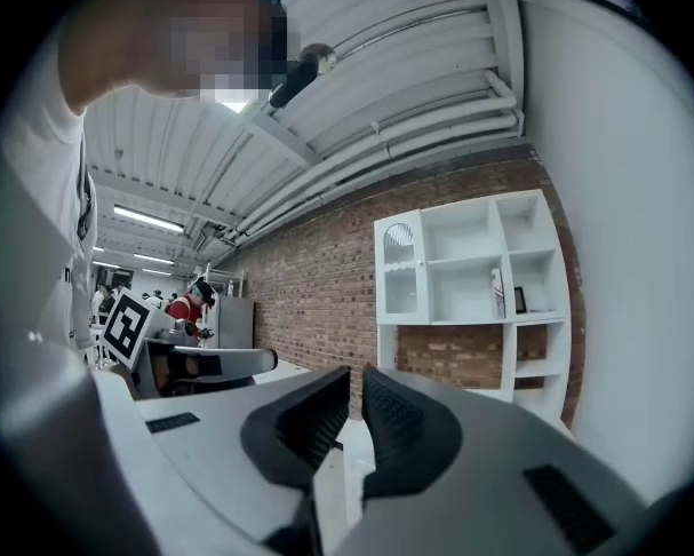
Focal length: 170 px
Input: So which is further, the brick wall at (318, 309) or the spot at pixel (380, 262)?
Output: It would be the brick wall at (318, 309).
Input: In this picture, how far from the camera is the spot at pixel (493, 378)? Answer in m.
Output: The spot at pixel (493, 378) sits about 0.75 metres away.
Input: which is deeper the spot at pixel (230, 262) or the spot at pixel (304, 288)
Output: The spot at pixel (230, 262) is further away.
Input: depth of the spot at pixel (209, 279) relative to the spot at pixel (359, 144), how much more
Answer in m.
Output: It's 1.20 metres deeper.
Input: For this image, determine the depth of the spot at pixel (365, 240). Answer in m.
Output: Around 1.46 metres.
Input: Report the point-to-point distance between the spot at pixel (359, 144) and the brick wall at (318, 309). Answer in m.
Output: roughly 1.45 metres
